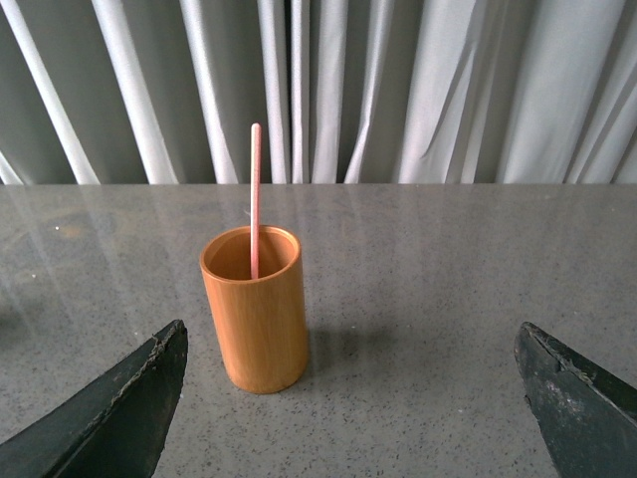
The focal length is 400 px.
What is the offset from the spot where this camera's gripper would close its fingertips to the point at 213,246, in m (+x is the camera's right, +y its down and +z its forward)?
(-0.096, -0.020, 0.232)

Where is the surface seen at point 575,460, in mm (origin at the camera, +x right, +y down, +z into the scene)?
(52, 44, 80)

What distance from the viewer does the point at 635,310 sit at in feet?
1.433

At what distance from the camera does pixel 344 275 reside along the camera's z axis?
49.9 cm

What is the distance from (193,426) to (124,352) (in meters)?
0.124

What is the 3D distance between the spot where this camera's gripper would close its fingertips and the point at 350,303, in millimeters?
360

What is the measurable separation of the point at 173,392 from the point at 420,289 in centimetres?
41.5

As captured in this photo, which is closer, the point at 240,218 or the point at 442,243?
the point at 442,243

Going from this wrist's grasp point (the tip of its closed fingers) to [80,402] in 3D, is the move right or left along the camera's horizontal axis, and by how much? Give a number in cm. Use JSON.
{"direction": "left", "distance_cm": 5.0}

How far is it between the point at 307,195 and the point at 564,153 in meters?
0.433

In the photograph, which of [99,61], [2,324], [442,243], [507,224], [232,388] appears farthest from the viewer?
[99,61]

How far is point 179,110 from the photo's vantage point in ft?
2.221

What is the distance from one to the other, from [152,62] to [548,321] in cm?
65.6

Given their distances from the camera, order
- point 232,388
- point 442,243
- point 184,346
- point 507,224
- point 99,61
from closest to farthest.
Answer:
point 184,346 → point 232,388 → point 442,243 → point 507,224 → point 99,61

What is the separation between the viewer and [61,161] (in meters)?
0.739

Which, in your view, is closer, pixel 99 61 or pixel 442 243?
pixel 442 243

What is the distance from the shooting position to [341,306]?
0.454 metres

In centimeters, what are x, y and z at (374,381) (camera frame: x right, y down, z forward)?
(5.2, 12.9, 36.7)

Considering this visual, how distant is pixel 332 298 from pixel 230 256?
0.160m

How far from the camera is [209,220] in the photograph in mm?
618

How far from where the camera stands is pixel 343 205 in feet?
2.125

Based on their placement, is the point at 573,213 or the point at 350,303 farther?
the point at 573,213

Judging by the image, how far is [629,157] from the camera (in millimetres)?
665

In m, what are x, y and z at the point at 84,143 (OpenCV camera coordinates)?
(-0.412, -0.174, 0.691)

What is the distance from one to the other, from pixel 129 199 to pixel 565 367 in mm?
714

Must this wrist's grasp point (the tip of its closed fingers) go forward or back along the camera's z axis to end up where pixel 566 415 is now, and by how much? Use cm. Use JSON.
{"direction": "back", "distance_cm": 1.9}

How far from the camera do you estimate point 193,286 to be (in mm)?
488
